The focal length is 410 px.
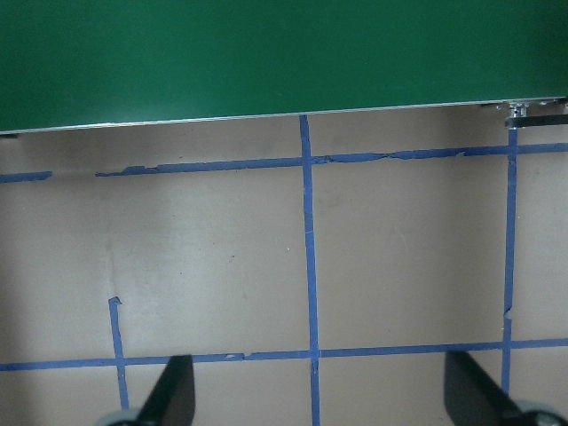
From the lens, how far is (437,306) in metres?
0.522

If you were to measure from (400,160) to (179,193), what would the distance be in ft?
0.896

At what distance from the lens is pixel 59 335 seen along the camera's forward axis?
1.756 ft

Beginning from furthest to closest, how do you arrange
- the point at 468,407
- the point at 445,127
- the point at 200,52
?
the point at 445,127 > the point at 200,52 > the point at 468,407

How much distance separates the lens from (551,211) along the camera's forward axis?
1.650 ft

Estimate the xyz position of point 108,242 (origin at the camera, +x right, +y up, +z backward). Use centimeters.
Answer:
(-22.5, -3.8, -51.7)

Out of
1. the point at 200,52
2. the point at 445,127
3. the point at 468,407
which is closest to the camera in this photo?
the point at 468,407

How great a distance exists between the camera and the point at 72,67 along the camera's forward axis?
0.406m

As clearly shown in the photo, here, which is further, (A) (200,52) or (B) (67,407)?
(B) (67,407)

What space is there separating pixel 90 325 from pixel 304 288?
0.925 ft

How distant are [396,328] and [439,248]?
0.117 m

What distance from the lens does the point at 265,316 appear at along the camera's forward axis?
1.729 feet

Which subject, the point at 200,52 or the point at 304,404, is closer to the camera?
the point at 200,52

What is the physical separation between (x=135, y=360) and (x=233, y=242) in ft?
0.680

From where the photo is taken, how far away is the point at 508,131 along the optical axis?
49.1cm

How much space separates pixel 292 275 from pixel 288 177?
0.405 feet

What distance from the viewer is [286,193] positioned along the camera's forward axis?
0.505 meters

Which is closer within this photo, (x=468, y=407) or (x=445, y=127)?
(x=468, y=407)

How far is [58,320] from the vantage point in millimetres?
532

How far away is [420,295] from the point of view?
1.706ft

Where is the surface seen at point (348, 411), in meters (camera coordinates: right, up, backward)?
(0.081, -0.264, -0.544)

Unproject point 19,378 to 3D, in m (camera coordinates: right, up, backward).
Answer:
(-0.357, -0.222, -0.544)

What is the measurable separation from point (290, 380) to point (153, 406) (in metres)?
0.460
